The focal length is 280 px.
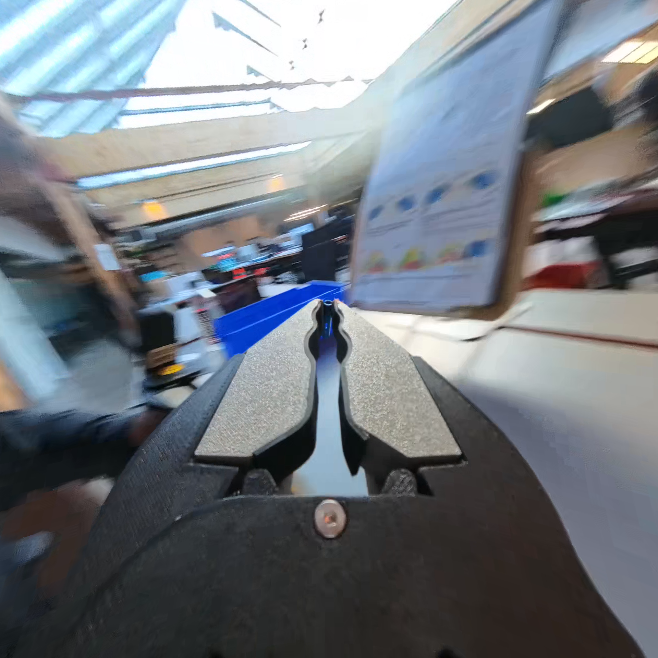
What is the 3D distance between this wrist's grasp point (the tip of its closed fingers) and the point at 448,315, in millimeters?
304

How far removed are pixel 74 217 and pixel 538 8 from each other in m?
5.528

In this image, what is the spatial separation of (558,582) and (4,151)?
5.908 m

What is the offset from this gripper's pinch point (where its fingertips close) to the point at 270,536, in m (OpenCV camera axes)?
(-0.010, 0.050, -0.105)

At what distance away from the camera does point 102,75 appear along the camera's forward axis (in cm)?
391.0

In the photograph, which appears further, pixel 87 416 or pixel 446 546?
pixel 87 416

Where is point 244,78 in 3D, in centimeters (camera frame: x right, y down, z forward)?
(-145.6, -429.1, 473.8)

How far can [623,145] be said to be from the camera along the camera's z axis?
1.138m

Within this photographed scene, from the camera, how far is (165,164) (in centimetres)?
465.8

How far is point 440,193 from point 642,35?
259.30 inches

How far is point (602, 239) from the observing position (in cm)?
135.4

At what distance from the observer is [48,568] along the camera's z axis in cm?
78.0

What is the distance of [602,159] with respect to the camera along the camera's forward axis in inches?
47.50

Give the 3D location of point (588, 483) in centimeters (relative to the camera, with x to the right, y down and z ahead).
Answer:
(19.9, 11.8, 21.2)

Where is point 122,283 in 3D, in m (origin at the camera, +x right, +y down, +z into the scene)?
(-3.493, -0.774, 4.670)

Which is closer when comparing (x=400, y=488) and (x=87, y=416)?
(x=400, y=488)

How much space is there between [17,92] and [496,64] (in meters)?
5.849

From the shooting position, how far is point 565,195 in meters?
1.464

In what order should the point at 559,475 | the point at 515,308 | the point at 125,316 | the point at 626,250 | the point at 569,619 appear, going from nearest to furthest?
the point at 569,619 → the point at 559,475 → the point at 515,308 → the point at 626,250 → the point at 125,316

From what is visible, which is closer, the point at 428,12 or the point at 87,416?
the point at 87,416

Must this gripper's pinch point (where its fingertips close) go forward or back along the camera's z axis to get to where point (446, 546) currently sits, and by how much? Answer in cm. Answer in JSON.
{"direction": "back", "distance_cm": 10.6}

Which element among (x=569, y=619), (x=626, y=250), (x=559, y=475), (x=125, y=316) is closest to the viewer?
(x=569, y=619)

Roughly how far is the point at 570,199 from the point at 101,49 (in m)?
5.775

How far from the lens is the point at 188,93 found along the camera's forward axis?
444.5cm

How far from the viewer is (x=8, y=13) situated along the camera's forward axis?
302.2cm

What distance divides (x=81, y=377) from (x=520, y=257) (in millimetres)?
5670

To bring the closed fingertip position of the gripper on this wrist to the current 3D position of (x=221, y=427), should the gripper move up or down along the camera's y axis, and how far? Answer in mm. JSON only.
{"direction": "down", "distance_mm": 39}
